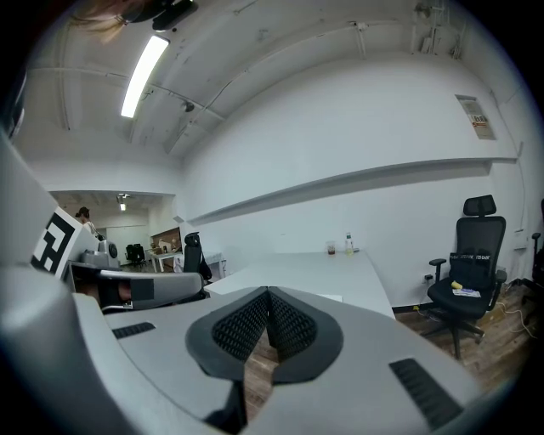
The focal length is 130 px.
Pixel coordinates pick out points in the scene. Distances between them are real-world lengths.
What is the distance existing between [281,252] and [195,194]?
201.2 cm

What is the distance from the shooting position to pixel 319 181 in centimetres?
120.1

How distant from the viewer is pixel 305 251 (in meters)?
1.40

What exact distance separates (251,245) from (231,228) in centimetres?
45.5

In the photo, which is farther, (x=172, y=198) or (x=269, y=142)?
(x=172, y=198)

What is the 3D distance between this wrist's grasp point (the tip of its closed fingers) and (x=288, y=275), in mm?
798

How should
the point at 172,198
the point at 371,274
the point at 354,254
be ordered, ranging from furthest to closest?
the point at 172,198
the point at 354,254
the point at 371,274

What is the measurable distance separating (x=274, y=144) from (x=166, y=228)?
407.0 centimetres

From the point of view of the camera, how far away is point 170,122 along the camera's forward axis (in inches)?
67.11

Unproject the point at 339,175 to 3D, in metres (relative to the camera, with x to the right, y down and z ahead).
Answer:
(0.652, -0.444, 1.068)

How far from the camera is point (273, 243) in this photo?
5.306ft

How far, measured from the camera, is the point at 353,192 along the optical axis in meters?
1.10

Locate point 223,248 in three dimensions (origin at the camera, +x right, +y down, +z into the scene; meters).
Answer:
(-0.771, 0.431, 2.133)

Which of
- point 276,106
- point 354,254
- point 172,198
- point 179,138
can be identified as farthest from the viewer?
point 172,198

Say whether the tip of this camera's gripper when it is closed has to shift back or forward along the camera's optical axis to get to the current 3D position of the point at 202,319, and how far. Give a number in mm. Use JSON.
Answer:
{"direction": "back", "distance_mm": 52}

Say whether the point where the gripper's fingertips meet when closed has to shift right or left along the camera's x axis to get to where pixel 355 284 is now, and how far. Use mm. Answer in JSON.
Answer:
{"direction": "right", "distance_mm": 441}

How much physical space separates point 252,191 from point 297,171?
605 millimetres

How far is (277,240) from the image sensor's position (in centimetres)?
158.2

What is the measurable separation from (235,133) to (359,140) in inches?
66.01

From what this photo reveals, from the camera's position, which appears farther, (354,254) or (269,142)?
(269,142)

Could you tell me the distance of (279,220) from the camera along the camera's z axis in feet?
5.10

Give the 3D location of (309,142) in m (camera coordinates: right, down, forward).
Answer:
(0.419, -0.833, 1.167)

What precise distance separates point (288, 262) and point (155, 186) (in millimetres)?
2818

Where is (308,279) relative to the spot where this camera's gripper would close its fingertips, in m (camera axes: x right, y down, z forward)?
(0.243, 0.283, 0.621)

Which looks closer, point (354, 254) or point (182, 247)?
point (354, 254)

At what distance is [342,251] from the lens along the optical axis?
116.1cm

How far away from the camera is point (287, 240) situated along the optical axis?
1.51 m
